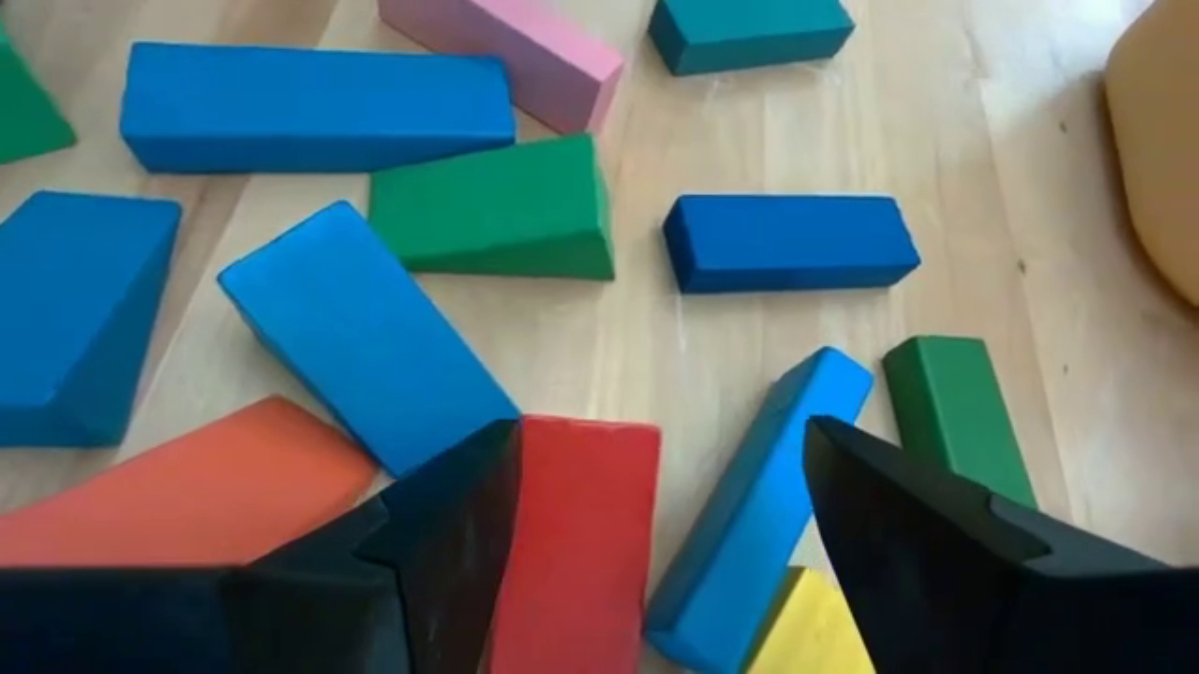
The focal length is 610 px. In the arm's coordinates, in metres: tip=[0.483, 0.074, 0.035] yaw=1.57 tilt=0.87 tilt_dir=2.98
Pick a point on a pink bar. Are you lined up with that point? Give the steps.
Pink bar: pixel (564, 66)
Spot straight below the gripper: (647, 459)
Offset right in the image ≈ -0.020 m
Offset up in the image ≈ 0.105 m
Image right, in the arm's axes = (cos(yaw), sin(yaw)) = (cos(1.57), sin(1.57)) = (0.001, 1.000)
Image up, in the arm's axes = (-sin(yaw), cos(yaw)) = (-1.000, 0.001)
Move = offset right * image right + offset up * image up = -0.020 * (0.001, 1.000) + 0.105 * (-1.000, 0.001) = (-0.105, -0.020) m
Goal = tip + move = (0.483, 0.074) + (-0.105, -0.020) = (0.378, 0.054) m
Distance to move = sqrt((-0.105)^2 + (-0.020)^2) = 0.107 m
Lined up (within 0.02 m)? 0.107 >= 0.02, so no
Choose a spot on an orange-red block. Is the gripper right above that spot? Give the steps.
Orange-red block: pixel (572, 590)
Spot straight below the gripper: (647, 459)
Offset right in the image ≈ -0.012 m
Offset up in the image ≈ -0.023 m
Image right, in the arm's axes = (cos(yaw), sin(yaw)) = (cos(1.57), sin(1.57)) = (0.001, 1.000)
Image up, in the arm's axes = (-sin(yaw), cos(yaw)) = (-1.000, 0.001)
Move = offset right * image right + offset up * image up = -0.012 * (0.001, 1.000) + (-0.023) * (-1.000, 0.001) = (0.023, -0.012) m
Goal = tip + move = (0.483, 0.074) + (0.023, -0.012) = (0.506, 0.062) m
Distance to move = sqrt(0.023^2 + (-0.012)^2) = 0.026 m
Lined up (within 0.02 m)? 0.026 >= 0.02, so no
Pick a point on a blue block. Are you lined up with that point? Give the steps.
Blue block: pixel (231, 109)
Spot straight below the gripper: (647, 459)
Offset right in the image ≈ -0.098 m
Offset up in the image ≈ 0.080 m
Image right, in the arm's axes = (cos(yaw), sin(yaw)) = (cos(1.57), sin(1.57)) = (0.001, 1.000)
Image up, in the arm's axes = (-sin(yaw), cos(yaw)) = (-1.000, 0.001)
Move = offset right * image right + offset up * image up = -0.098 * (0.001, 1.000) + 0.080 * (-1.000, 0.001) = (-0.080, -0.098) m
Goal = tip + move = (0.483, 0.074) + (-0.080, -0.098) = (0.403, -0.024) m
Distance to move = sqrt((-0.080)^2 + (-0.098)^2) = 0.127 m
Lined up (within 0.02 m)? 0.127 >= 0.02, so no
